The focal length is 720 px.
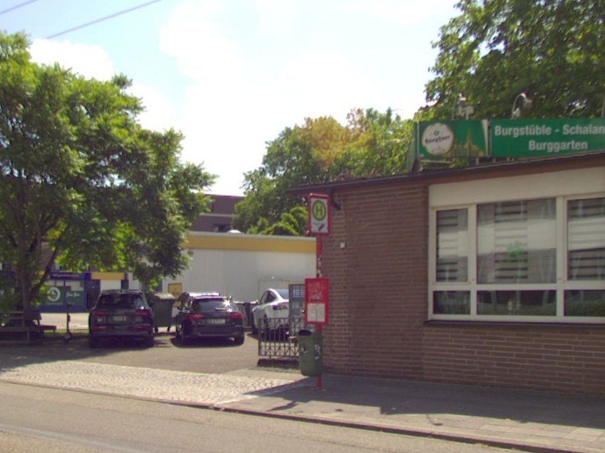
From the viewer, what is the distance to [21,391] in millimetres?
11115

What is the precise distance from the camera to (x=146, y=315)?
1947 cm

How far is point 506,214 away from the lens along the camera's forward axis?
12.3 m

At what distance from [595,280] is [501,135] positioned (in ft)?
8.83

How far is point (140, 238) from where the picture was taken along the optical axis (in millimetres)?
25540

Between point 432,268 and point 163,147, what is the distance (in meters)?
11.8

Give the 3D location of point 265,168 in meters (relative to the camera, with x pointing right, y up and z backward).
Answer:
(-3.86, 5.59, -72.50)

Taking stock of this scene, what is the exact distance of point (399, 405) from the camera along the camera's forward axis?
9.97 meters

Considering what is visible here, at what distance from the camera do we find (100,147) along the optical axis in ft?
66.0

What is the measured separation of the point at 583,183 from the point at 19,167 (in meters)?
15.0

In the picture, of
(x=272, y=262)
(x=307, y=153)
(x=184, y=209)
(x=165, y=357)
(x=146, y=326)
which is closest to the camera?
(x=165, y=357)

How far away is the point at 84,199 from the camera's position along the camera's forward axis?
17.2m

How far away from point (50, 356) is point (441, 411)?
35.9 feet

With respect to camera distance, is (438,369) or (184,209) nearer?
(438,369)

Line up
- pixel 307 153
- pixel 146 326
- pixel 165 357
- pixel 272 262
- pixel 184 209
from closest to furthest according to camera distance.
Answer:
pixel 165 357, pixel 146 326, pixel 184 209, pixel 272 262, pixel 307 153

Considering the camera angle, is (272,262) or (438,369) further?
(272,262)

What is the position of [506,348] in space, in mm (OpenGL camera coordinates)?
(3092, -1839, -11584)

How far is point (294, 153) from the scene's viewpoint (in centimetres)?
6819

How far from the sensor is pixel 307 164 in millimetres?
66036

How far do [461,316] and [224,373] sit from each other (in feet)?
14.4

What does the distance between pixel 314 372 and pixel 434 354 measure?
2.16 metres

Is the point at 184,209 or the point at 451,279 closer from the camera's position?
the point at 451,279

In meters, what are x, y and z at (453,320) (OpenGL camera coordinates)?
(2.43, -1.52, -12.19)
